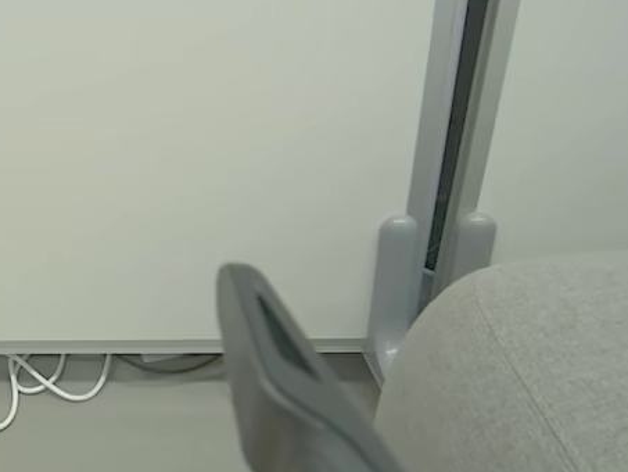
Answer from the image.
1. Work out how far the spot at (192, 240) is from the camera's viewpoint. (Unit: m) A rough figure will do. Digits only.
0.77
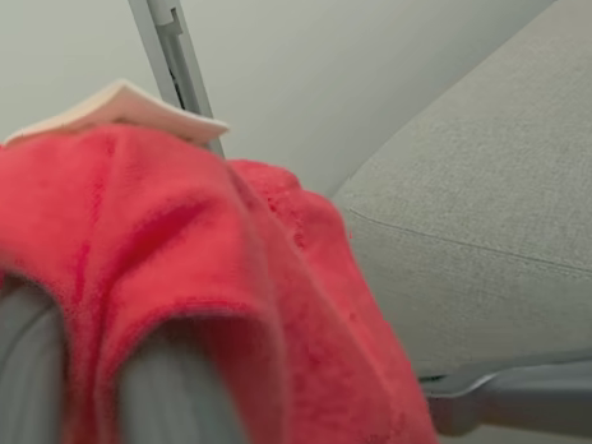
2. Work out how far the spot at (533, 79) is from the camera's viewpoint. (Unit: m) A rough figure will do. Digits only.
0.66
